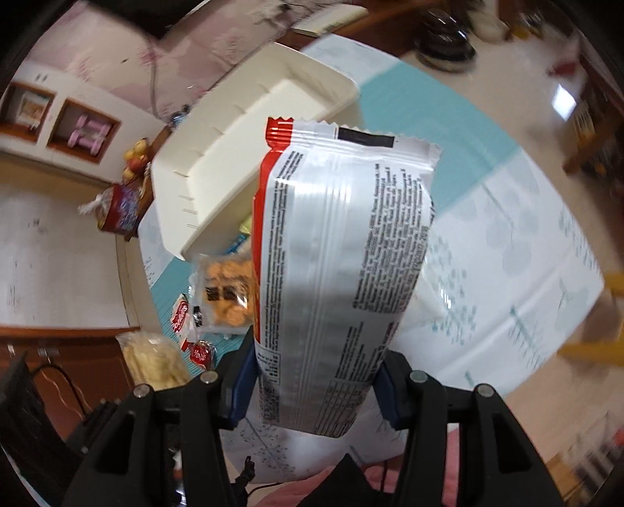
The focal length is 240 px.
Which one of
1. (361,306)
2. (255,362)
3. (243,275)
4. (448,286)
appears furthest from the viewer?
(243,275)

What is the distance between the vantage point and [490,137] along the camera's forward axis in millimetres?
195

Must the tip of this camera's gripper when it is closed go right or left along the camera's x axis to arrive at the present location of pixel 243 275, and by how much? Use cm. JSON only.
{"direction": "left", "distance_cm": 7.4}

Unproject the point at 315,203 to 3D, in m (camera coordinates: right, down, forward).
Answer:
(0.001, -0.017, 0.061)

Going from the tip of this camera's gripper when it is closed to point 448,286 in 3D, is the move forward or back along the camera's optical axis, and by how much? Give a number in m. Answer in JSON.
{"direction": "forward", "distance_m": 0.085}

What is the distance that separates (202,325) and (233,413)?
20.4 cm

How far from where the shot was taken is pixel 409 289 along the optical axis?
68mm

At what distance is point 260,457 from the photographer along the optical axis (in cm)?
28.9

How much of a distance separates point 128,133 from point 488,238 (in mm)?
1457

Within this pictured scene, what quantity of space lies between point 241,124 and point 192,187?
15.1cm

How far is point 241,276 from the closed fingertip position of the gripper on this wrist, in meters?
0.14

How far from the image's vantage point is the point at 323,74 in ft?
0.73

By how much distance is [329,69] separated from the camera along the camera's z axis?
197mm

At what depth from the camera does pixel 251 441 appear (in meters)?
0.30

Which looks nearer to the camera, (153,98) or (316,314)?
(316,314)

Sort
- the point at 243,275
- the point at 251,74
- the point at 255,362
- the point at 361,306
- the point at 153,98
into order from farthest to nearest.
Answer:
the point at 153,98, the point at 251,74, the point at 243,275, the point at 255,362, the point at 361,306

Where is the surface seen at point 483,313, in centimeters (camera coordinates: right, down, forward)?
(17.3, 4.5, 19.4)

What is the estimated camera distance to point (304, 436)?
0.26 metres

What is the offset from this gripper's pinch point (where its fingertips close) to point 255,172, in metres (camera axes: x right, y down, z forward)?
(-0.060, -0.137, 0.102)

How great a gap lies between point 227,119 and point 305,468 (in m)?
0.60

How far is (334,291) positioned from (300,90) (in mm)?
397

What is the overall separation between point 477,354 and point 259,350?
8.79 inches

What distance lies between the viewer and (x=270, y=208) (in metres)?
0.06

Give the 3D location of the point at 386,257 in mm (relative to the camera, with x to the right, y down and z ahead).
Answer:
(20, -3, 63)

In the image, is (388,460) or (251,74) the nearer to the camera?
(388,460)

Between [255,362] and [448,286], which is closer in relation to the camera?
[255,362]

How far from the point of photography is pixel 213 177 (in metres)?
0.38
